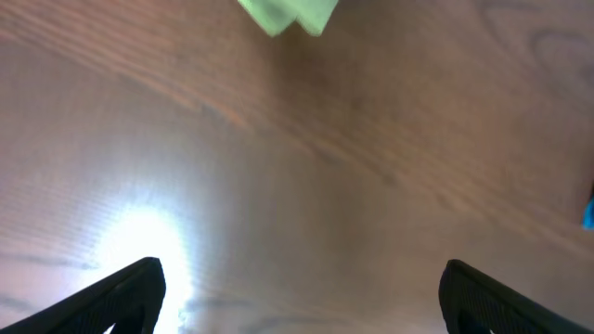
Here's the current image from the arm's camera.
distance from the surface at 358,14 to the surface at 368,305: 34.8 cm
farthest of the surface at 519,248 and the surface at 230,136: the surface at 519,248
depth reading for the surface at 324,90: 33.4 cm
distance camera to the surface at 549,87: 40.7 cm
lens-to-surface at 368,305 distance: 37.7 cm
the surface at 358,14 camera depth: 33.3 cm
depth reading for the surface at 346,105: 34.1 cm
